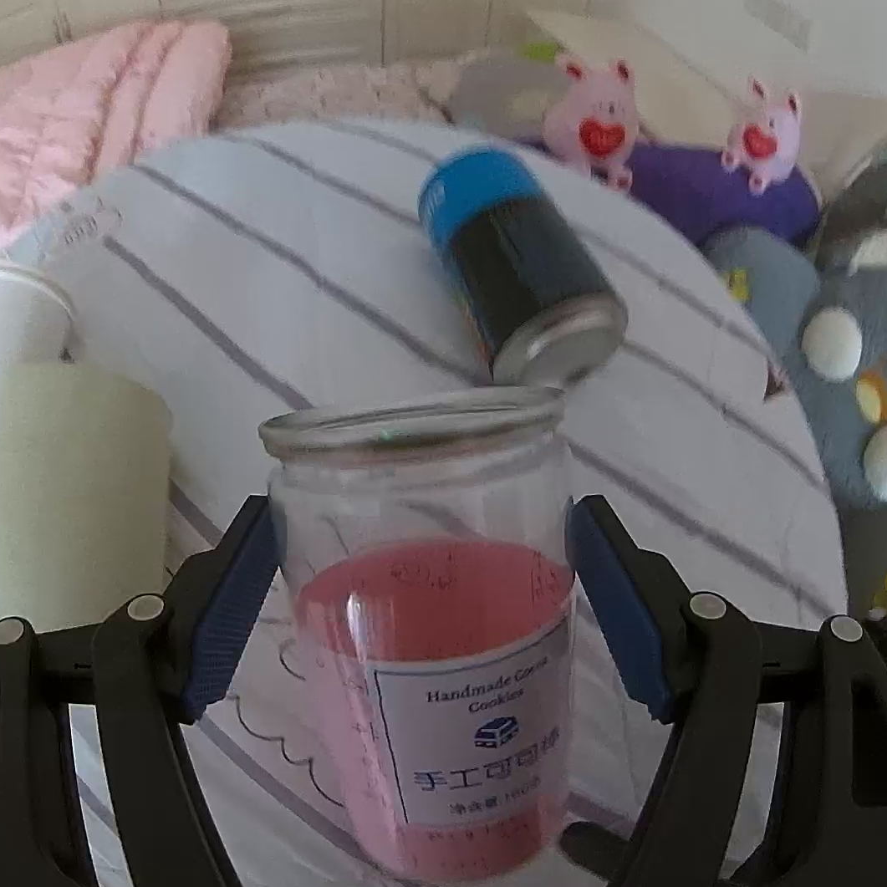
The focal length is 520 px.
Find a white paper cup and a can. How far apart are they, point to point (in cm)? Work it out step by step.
White paper cup: at (13, 315), depth ≈ 17.5 cm
Can: at (548, 315), depth ≈ 18.7 cm
Difference across the image ≈ 22.8 cm
Depth difference = 18.7 - 17.5 = 1.2 cm
Distance = √(difference across the image² + depth difference²) = √(22.8² + 1.2²) = 22.8 cm
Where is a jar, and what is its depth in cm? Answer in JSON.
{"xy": [426, 568], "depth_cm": 8.6}
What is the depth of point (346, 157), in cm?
32.8
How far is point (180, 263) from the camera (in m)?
0.264
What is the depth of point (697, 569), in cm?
18.4
